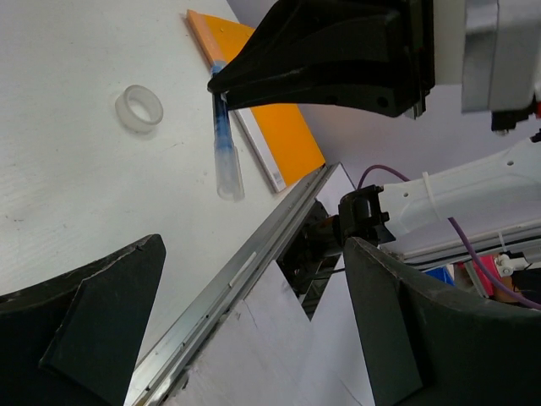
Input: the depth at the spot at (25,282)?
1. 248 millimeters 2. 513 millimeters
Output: 1
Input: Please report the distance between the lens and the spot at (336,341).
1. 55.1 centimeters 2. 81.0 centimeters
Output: 1
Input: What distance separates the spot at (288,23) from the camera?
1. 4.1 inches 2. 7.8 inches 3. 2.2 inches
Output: 2
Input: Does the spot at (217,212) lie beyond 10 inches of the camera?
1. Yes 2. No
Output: 1
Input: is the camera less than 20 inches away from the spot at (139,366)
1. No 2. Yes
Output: 2
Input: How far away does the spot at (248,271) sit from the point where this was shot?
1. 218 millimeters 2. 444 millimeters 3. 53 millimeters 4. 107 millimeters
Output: 2
